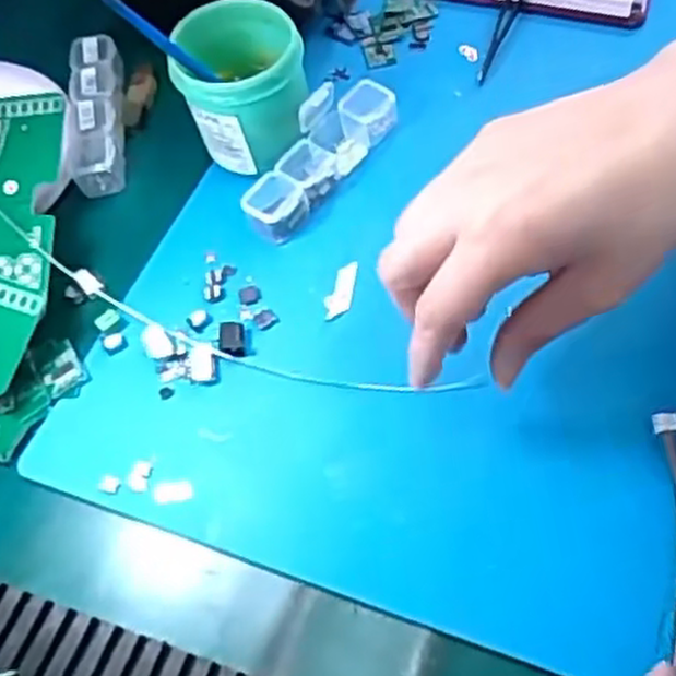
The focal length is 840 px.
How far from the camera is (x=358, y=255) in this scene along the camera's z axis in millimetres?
410

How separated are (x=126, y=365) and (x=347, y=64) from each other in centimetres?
20.4

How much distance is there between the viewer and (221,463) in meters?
0.369

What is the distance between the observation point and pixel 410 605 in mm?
331

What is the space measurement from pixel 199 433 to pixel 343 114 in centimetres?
17.3

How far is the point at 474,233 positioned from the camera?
261mm

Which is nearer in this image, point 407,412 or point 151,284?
point 407,412

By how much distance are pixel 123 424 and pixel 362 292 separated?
117 mm

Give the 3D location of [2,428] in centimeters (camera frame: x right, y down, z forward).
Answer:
(-14.1, 3.7, 39.2)

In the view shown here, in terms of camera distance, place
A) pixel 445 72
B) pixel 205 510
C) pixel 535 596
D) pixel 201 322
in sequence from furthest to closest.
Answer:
pixel 445 72
pixel 201 322
pixel 205 510
pixel 535 596

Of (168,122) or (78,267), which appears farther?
(168,122)

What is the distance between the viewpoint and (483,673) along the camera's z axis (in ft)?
1.043

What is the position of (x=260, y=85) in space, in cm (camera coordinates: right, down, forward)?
(-3.4, -11.4, 37.9)

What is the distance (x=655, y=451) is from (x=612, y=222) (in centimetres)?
12.6

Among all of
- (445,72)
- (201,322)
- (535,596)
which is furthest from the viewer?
(445,72)

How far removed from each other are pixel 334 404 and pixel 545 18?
264mm

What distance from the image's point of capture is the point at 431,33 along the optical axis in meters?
0.470

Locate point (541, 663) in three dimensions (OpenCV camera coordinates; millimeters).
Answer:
(75, 119, 312)

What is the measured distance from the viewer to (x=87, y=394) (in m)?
0.395

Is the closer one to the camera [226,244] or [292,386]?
[292,386]

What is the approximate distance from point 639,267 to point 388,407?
13.9 centimetres

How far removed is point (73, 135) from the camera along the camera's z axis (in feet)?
1.465

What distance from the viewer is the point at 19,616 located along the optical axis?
0.339 meters
